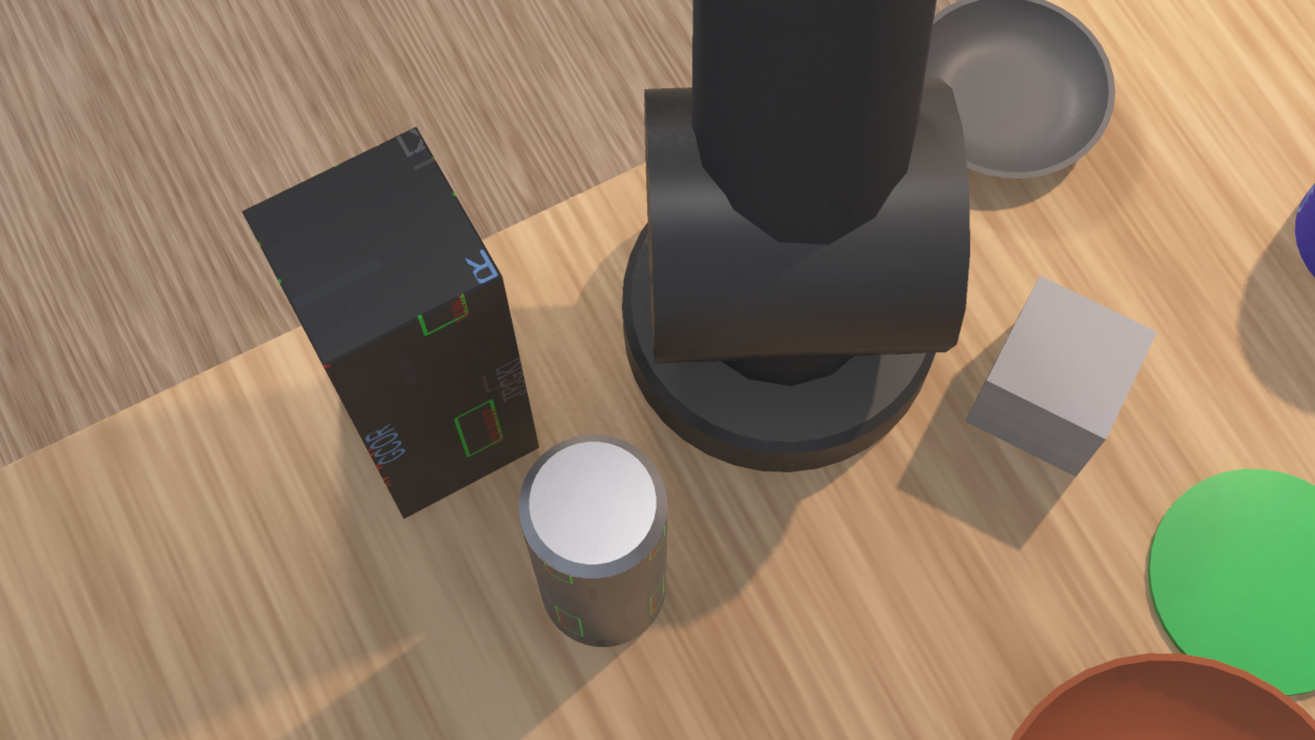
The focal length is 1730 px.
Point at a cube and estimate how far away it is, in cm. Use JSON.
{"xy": [1061, 377], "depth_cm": 71.2}
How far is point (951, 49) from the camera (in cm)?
81.8
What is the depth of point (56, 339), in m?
1.511
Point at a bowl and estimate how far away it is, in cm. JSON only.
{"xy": [1022, 84], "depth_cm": 81.5}
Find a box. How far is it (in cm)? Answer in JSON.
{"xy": [403, 317], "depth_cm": 57.2}
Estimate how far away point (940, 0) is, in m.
1.628
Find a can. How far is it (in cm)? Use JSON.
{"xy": [596, 538], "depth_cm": 60.6}
